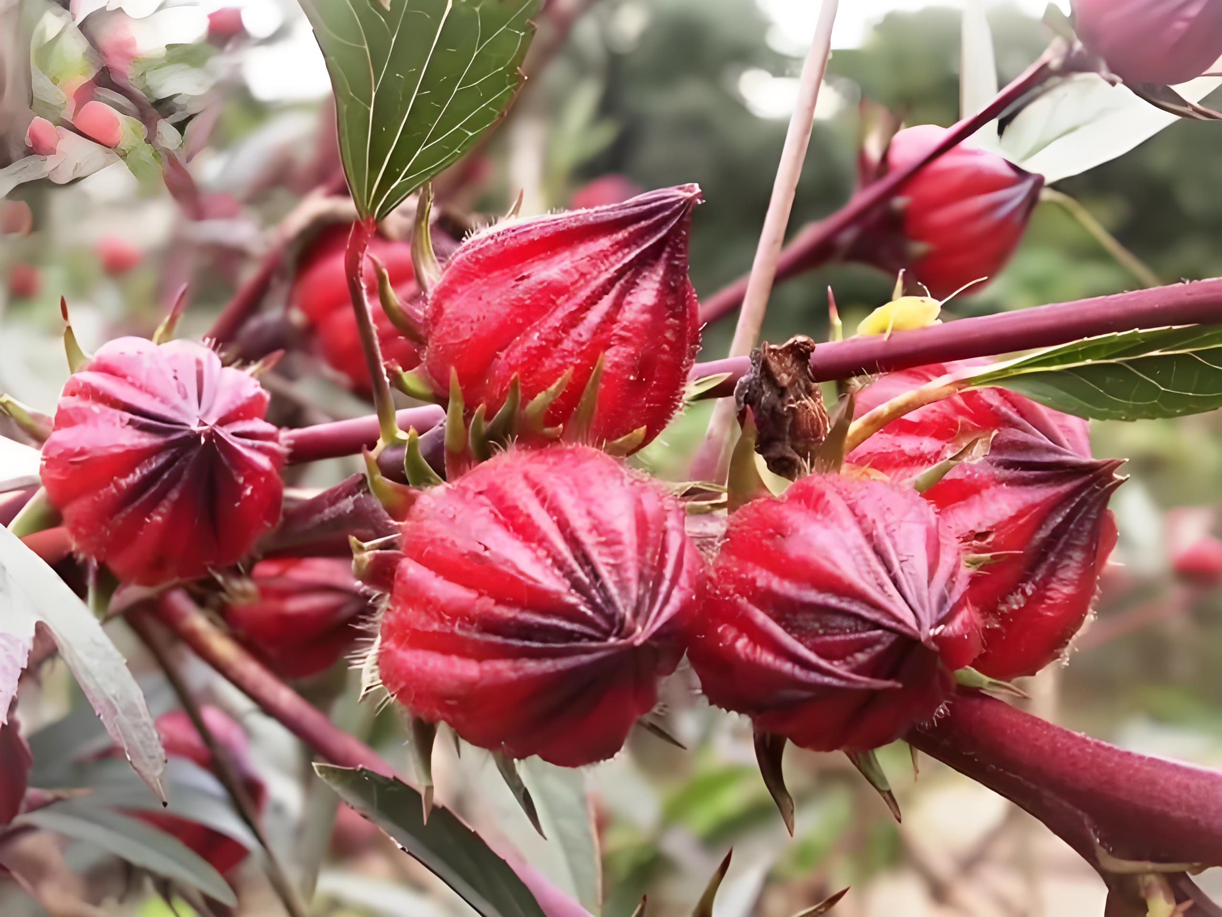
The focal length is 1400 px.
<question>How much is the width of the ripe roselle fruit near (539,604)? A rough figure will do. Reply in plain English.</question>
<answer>Looks like 3 centimeters.</answer>
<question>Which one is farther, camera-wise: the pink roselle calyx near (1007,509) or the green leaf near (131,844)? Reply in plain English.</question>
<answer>The green leaf, it's more distant.</answer>
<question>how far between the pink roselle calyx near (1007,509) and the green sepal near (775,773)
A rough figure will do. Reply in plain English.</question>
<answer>Approximately 3 centimeters.</answer>
